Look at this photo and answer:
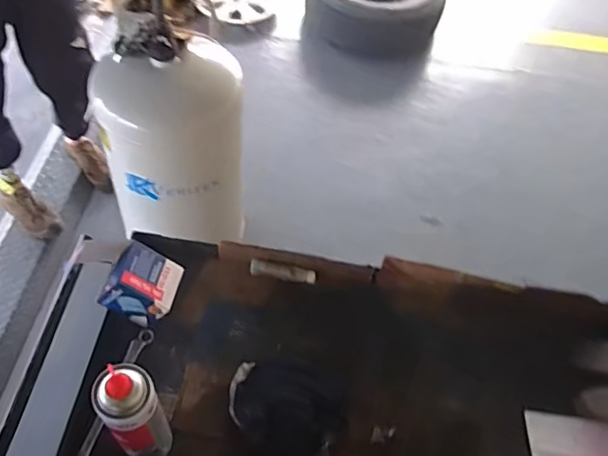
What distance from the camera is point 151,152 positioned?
1.437 metres

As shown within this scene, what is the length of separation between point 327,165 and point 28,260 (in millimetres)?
1259

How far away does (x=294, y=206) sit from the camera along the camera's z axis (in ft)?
7.612

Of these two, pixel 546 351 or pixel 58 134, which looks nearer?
pixel 546 351

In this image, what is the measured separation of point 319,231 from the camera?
7.354 feet

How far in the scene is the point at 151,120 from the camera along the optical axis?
141.2 centimetres

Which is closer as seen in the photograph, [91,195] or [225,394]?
[225,394]

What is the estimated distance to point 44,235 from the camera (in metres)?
1.895

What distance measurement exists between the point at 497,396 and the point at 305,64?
7.506ft

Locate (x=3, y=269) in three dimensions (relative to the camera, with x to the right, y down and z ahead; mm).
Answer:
(-1022, 138, 1817)

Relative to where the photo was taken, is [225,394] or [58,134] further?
[58,134]

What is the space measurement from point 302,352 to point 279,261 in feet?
0.508

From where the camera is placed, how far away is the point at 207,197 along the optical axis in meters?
1.506

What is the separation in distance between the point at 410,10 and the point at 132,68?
1.715 metres

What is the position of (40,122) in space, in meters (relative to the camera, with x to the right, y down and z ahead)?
(-1.038, -0.413, 2.174)

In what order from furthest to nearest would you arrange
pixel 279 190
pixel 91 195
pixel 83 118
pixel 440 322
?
pixel 279 190 > pixel 91 195 > pixel 83 118 > pixel 440 322

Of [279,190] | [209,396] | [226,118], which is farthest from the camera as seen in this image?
[279,190]

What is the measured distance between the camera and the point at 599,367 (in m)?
0.850

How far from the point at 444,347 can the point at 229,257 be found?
0.368m

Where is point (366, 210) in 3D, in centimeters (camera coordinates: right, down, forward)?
(24.9, -6.5, 228.8)

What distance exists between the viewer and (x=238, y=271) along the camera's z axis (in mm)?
892

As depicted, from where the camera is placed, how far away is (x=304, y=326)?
86.9cm

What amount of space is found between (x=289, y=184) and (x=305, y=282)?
150.2 cm
